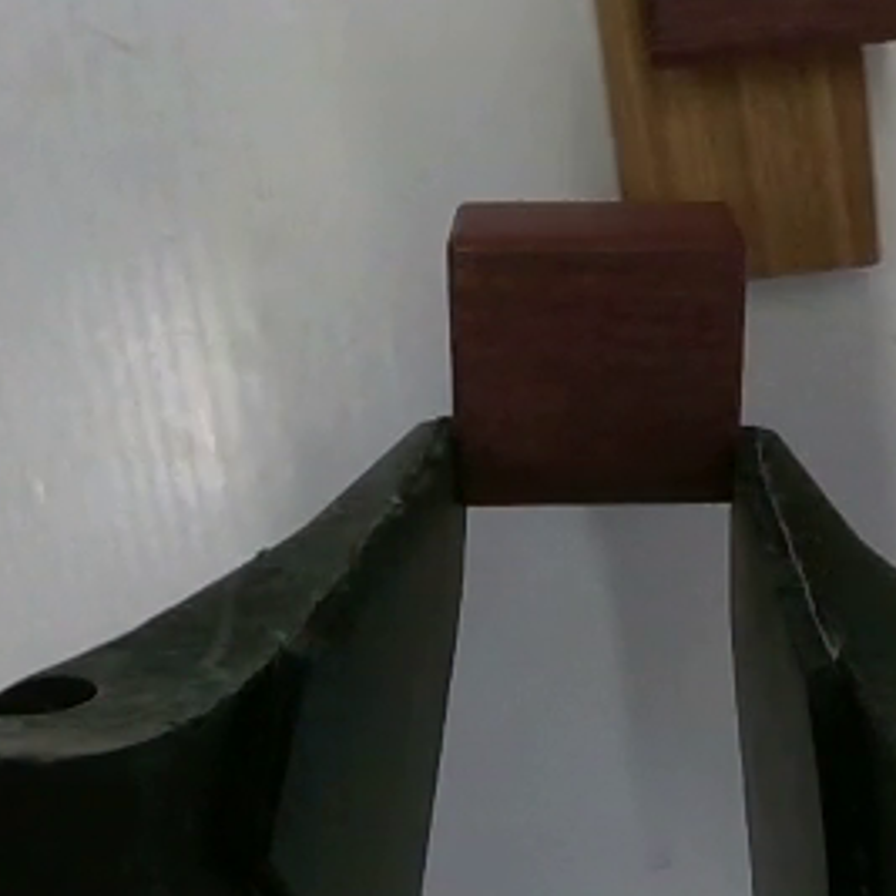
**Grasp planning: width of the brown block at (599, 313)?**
Approximately 29 mm.

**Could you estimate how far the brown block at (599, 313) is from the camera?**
Approximately 132 mm.

